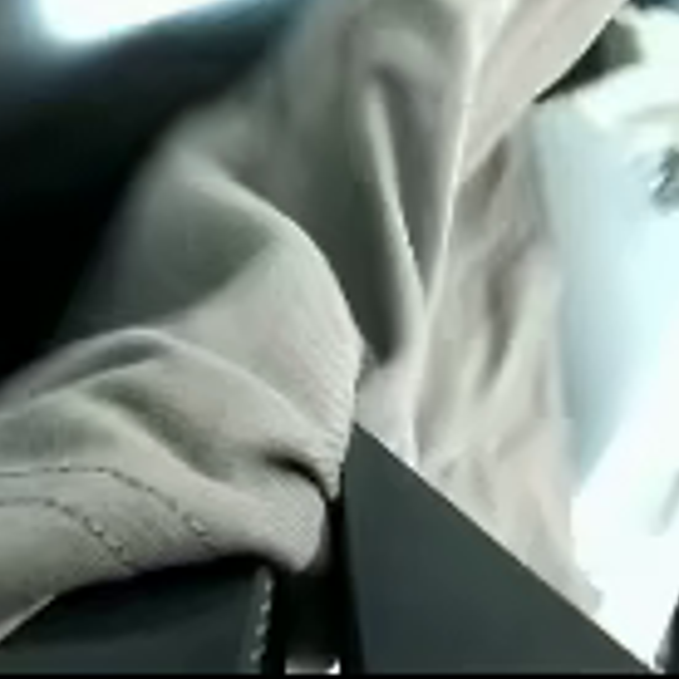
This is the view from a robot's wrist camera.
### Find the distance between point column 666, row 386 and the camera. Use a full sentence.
Measured from the camera, point column 666, row 386 is 894 millimeters away.

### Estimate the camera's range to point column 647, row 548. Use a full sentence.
The depth of point column 647, row 548 is 822 millimeters.

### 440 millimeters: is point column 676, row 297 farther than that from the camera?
Yep

